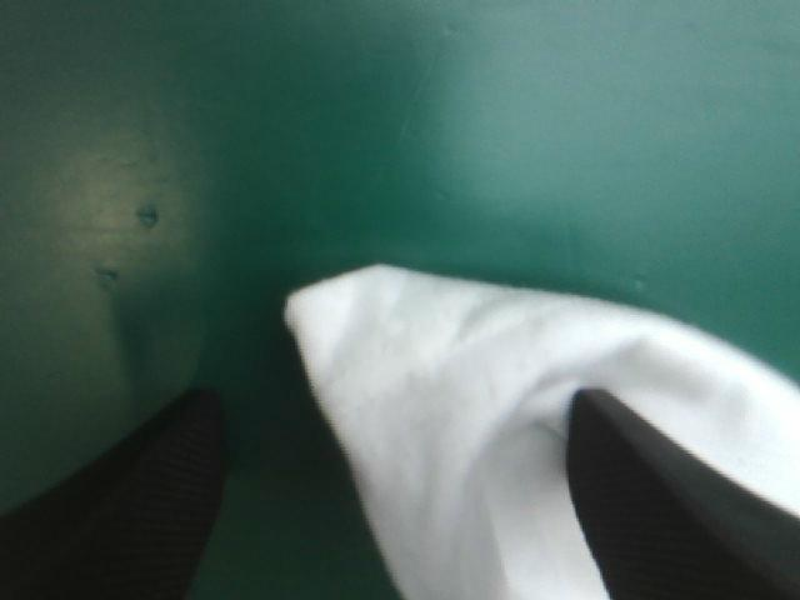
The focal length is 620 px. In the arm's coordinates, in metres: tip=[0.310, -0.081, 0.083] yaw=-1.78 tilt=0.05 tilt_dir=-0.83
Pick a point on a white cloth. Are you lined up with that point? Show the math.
White cloth: at (445, 380)
Spot straight below the gripper: (402, 431)
Error right in the picture: about 0.008 m
Error up in the picture: about 0.012 m
Picture right, in the arm's axes = (cos(yaw), sin(yaw)) = (cos(-1.78), sin(-1.78)) = (-0.208, -0.978)
Picture up, in the arm's axes = (-sin(yaw), cos(yaw)) = (0.978, -0.208)
Move = error right * picture right + error up * picture up = 0.008 * (-0.208, -0.978) + 0.012 * (0.978, -0.208) = (0.010, -0.010) m
Goal = tip + move = (0.310, -0.081) + (0.010, -0.010) = (0.320, -0.091) m
Distance to move = sqrt(0.010^2 + (-0.010)^2) = 0.014 m
Lined up (within 0.02 m)? 0.014 < 0.02, so yes
